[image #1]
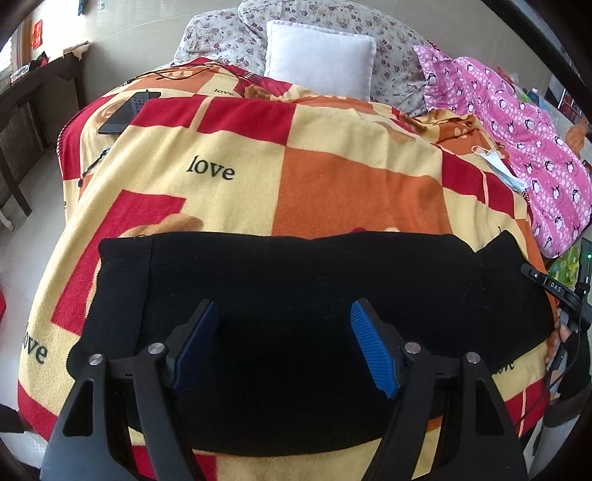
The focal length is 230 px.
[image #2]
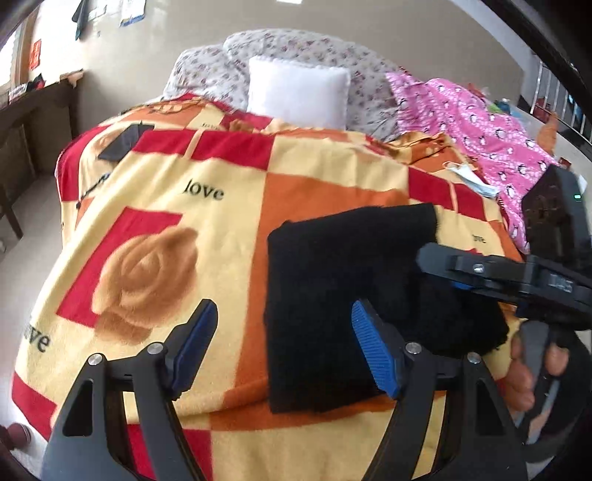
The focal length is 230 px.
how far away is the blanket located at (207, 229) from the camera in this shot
0.235 m
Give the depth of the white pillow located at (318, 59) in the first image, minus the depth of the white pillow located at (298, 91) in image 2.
-0.128 m
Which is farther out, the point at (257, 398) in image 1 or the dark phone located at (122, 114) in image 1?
the dark phone located at (122, 114) in image 1
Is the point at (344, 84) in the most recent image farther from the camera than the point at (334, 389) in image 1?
yep
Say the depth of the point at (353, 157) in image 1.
0.266 m
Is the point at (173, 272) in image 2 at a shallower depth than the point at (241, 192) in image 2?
yep
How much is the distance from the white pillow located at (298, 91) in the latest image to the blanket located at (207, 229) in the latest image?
0.710 m
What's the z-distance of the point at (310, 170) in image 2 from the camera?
0.321 m
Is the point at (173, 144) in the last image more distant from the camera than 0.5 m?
nope
